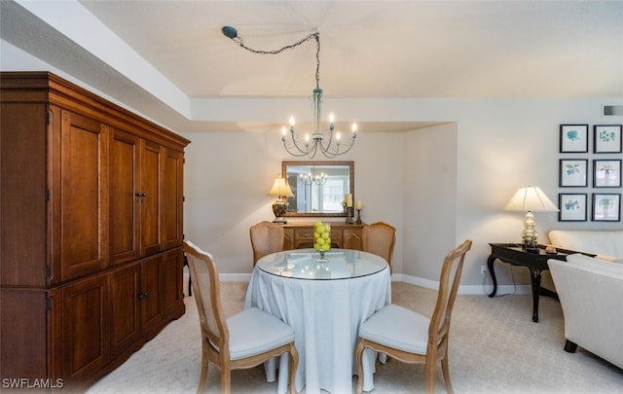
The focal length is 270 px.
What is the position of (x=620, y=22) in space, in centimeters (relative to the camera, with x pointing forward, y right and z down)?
(202, 232, -131)

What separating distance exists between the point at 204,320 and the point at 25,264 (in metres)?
1.04

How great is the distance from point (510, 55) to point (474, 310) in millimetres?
2679

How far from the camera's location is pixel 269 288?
1.91 m

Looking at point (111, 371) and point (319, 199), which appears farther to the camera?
point (319, 199)

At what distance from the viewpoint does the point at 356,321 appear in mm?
1814

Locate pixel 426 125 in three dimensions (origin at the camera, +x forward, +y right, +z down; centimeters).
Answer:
(378, 163, -101)

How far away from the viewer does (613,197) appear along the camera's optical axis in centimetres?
355

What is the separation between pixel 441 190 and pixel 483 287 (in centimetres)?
142

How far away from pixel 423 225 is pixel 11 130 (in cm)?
421

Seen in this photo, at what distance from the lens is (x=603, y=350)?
1975 millimetres

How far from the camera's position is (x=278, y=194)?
3.80 m

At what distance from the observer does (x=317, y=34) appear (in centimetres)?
212

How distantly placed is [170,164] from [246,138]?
61.2 inches

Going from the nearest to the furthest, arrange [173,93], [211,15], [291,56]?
[211,15] < [291,56] < [173,93]

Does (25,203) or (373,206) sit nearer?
(25,203)

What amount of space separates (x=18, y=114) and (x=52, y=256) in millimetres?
820

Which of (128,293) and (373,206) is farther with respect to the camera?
(373,206)

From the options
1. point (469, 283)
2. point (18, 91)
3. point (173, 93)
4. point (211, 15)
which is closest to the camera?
point (18, 91)

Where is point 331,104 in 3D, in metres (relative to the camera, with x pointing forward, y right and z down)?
(3.57, 0.27, -1.23)

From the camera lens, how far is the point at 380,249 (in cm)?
302

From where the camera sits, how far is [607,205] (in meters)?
3.56

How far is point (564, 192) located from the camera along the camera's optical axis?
359 cm
